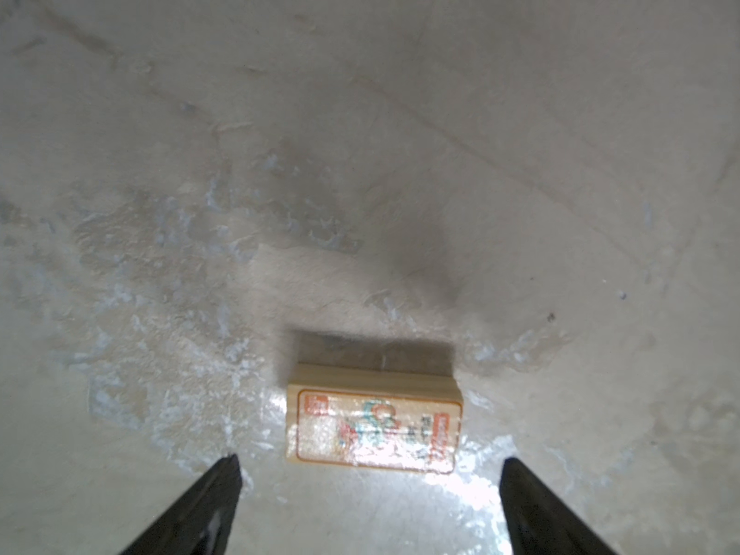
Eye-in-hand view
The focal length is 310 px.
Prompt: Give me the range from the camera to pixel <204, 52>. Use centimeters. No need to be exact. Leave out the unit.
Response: 10

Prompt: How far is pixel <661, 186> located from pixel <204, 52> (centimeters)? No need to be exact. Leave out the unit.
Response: 15

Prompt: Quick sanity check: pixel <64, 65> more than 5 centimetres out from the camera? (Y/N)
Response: Y.

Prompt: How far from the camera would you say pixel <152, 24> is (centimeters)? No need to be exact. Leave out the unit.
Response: 9

